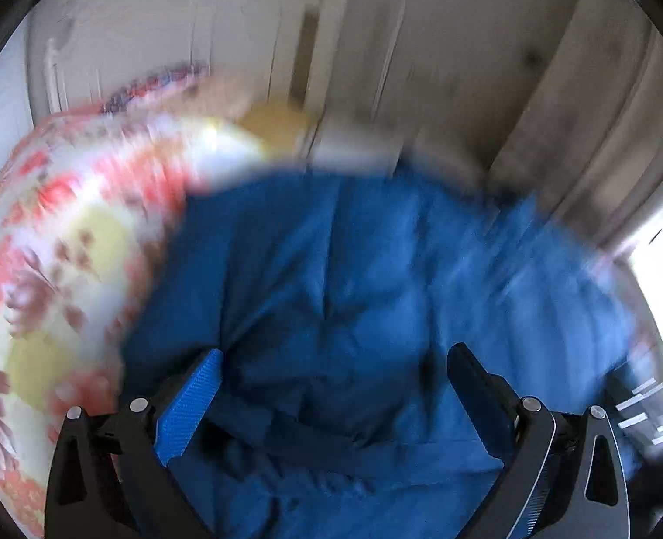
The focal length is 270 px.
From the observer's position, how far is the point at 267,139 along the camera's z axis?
0.63 metres

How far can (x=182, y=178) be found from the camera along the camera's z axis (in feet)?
0.74

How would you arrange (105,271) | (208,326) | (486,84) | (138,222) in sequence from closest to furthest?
(208,326), (105,271), (138,222), (486,84)

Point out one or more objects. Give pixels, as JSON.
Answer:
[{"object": "jacket", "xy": [356, 291]}]

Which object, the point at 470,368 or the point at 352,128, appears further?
the point at 352,128

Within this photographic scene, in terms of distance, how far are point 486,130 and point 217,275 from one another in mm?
1117

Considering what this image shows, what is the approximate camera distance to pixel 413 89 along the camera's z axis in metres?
0.77

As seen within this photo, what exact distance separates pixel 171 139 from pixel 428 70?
879 millimetres

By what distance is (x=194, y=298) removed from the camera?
0.12 m

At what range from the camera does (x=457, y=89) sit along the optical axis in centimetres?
73.4

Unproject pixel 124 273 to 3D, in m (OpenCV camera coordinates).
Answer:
(-0.158, 0.002, 0.160)

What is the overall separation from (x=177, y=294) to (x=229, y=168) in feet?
0.63

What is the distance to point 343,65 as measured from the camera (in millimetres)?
716

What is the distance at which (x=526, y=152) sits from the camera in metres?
0.59

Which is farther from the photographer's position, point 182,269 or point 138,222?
point 138,222

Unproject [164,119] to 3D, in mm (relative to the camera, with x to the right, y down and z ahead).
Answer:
(-204, -184, 244)

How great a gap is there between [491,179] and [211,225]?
87.0 centimetres

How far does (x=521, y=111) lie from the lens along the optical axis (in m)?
0.72
